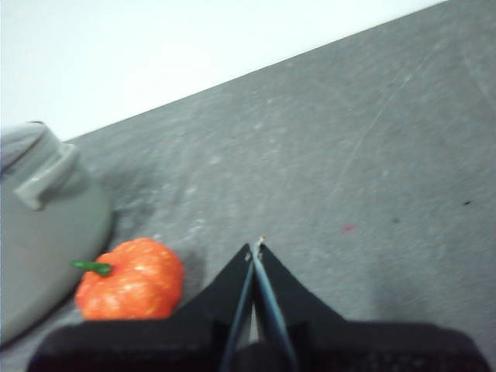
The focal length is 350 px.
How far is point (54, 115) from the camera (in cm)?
84.5
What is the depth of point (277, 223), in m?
0.326
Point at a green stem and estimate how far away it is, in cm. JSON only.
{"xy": [102, 269], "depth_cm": 27.4}
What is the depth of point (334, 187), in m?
0.336
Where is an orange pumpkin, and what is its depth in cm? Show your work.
Location: (133, 282)
Edges: (81, 280), (182, 277)
Span in the image = sqrt((182 - 81)^2 + (280 - 277)^2) = 101 px
Actual span ≈ 8.1 cm
Depth = focal length * actual span / span in the image = 350 * 8.1 / 101 = 28.1 cm
